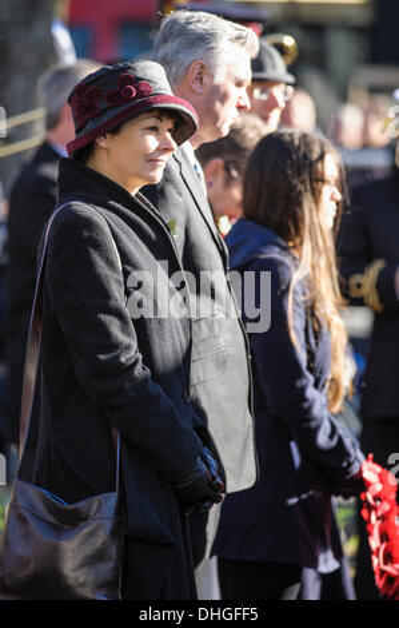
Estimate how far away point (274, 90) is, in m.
8.641
